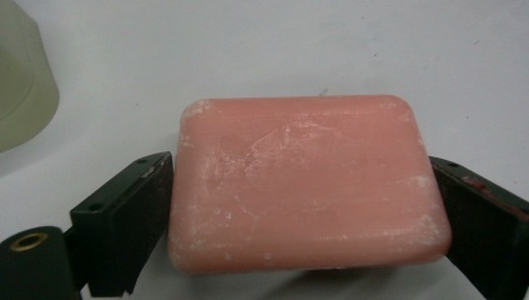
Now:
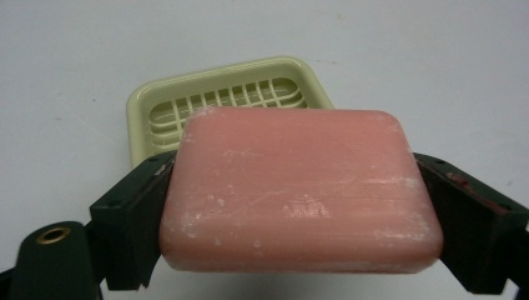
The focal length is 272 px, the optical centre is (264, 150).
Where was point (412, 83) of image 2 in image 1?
out of view
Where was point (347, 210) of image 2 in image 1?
moved
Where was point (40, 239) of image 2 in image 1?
on the gripper
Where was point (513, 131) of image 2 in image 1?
[343, 21]
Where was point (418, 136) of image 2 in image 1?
[200, 50]
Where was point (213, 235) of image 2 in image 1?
moved
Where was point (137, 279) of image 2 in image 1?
on the gripper
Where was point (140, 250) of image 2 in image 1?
on the gripper
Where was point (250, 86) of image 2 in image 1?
out of view
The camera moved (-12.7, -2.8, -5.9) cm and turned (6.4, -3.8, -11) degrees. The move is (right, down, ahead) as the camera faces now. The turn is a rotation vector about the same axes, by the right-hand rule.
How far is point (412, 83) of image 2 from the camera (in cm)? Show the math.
Same point in image 1: out of view, so can't triangulate
Depth by eye: about 22.7 cm
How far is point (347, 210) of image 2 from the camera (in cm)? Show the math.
Same point in image 1: it moved, so can't triangulate
Depth by eye: about 6.9 cm
